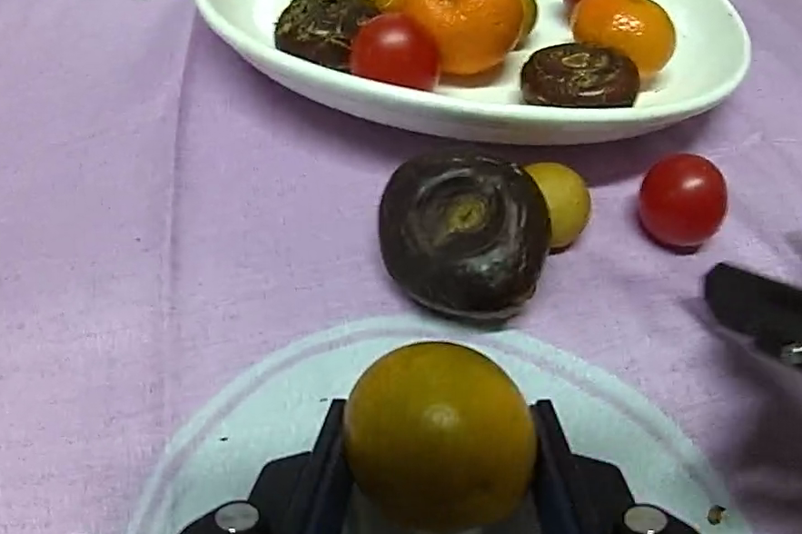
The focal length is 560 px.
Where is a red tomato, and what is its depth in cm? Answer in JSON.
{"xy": [682, 200], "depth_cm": 15.7}
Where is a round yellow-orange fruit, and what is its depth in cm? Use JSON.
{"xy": [440, 436], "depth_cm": 9.3}
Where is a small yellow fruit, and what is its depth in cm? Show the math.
Location: (562, 204)
Edges: (550, 162), (576, 239)
Span in the image = √((576 − 550)² + (239 − 162)²) = 81 px
Actual span ≈ 2.4 cm
Distance from the camera = focal length × actual span / span in the image = 560 × 2.4 / 81 = 16.6 cm
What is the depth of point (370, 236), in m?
0.16
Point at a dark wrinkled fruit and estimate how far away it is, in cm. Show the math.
Location: (464, 233)
Edges: (378, 237), (550, 237)
Span in the image = 550 − 378 = 172 px
Actual span ≈ 4.4 cm
Distance from the camera = focal length × actual span / span in the image = 560 × 4.4 / 172 = 14.3 cm
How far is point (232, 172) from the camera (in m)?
0.17
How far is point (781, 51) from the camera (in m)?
0.26
